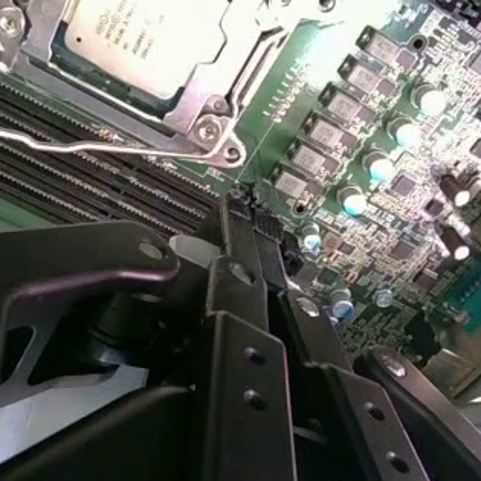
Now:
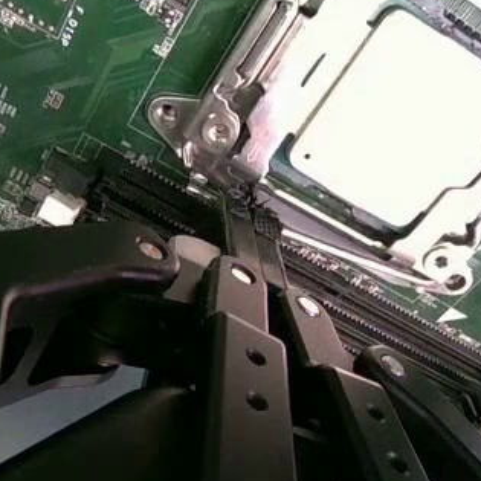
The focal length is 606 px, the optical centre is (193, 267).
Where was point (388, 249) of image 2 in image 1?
[166, 124]
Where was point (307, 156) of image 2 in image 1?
[79, 39]
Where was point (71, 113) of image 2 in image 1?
out of view
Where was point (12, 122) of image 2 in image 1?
out of view
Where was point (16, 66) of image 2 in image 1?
out of view
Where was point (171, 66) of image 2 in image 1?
out of view
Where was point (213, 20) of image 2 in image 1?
out of view
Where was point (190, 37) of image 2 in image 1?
out of view
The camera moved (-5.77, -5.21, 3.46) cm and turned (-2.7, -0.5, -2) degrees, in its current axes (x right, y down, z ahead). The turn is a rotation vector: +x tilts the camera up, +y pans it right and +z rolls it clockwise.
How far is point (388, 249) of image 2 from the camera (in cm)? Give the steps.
Same point in image 1: (166, 124)
Lens distortion: small
With the camera's turn undone = (166, 124) rotated by (2.7, 0.5, 2) degrees = (177, 93)
Shift in x = 177 - 388 = -211 px
Pixels from centre = 177 - 193 = -16 px
Depth = (focal length · move right - pixels from centre · move ahead) / shift = (606 · (-5.77) - (-16) · 3.46) / (-211) = (-3496.62 - (-55.36)) / (-211) = -3441.26 / (-211) = 16.3 cm
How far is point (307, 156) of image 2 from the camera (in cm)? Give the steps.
Same point in image 1: (79, 39)
Lens distortion: small
With the camera's turn undone = (79, 39) rotated by (2.7, 0.5, 2) degrees = (91, 2)
Shift in x = 91 - 307 = -216 px
Pixels from centre = 91 - 193 = -102 px
Depth = (focal length · move right - pixels from centre · move ahead) / shift = (606 · (-5.77) - (-102) · 3.46) / (-216) = (-3496.62 - (-352.92)) / (-216) = -3143.7 / (-216) = 14.6 cm
